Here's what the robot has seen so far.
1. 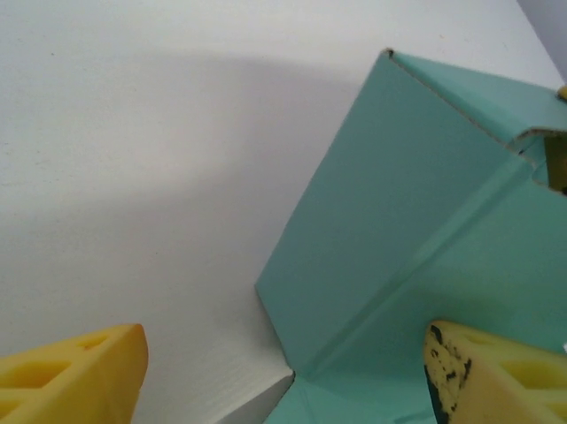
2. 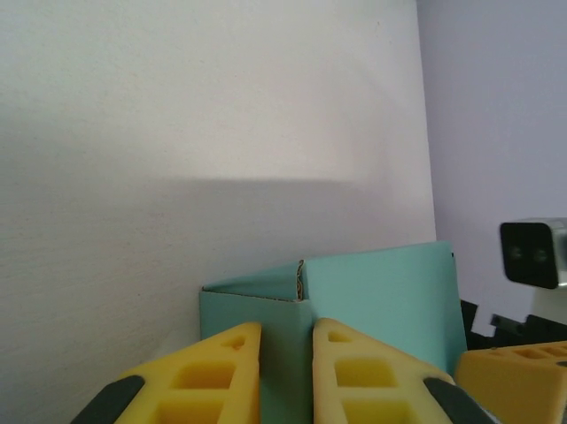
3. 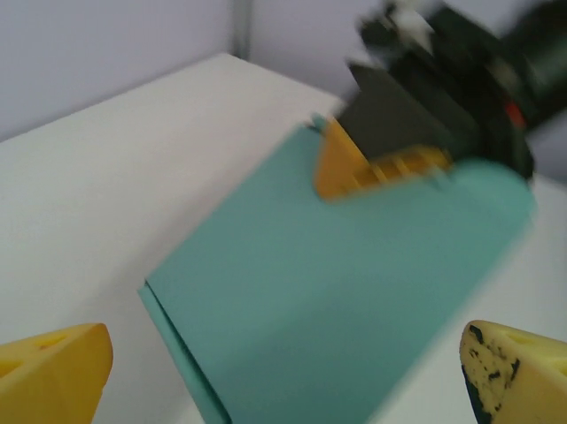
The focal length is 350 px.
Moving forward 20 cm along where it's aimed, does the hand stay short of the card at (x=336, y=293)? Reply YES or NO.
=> NO
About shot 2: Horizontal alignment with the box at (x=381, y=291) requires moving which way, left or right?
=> Right
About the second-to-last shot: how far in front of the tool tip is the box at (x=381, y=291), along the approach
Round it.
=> 4 cm
